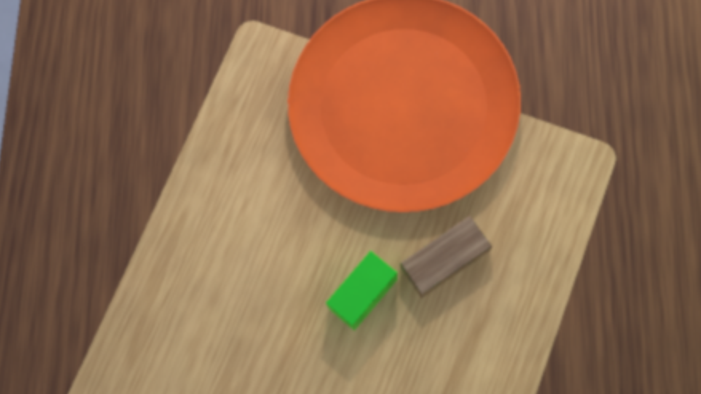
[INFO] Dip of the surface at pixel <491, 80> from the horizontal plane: 22 deg
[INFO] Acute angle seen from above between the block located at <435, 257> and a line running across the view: 34 deg
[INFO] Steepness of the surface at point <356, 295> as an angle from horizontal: 0 deg
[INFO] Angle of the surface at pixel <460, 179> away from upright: 64 deg
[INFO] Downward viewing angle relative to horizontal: 75 deg
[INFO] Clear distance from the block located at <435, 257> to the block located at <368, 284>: 0.3 in
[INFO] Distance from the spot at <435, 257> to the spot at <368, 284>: 2.4 in
